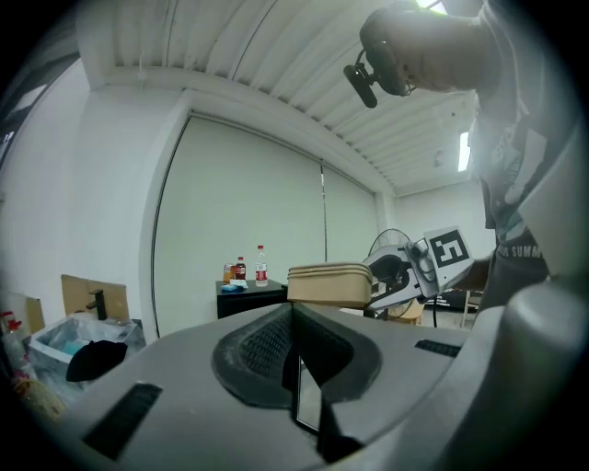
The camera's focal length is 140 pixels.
distance from camera to the spot at pixel [301, 209]: 5.2 ft
depth to the spot at pixel [263, 150]: 4.6 ft
range to the spot at pixel [351, 250]: 6.7 ft
depth reading for the spot at pixel [306, 120]: 4.8 ft
direct distance the spot at pixel [235, 183]–the spot at pixel [317, 123]: 4.6 ft
estimated 3D distance, the spot at pixel [263, 150] to the spot at pixel [301, 209]: 2.6 ft
nearest pick (the spot at pixel [317, 123], the spot at pixel [208, 234]): The spot at pixel [208, 234]
depth of the spot at pixel [235, 183]: 3.9 ft
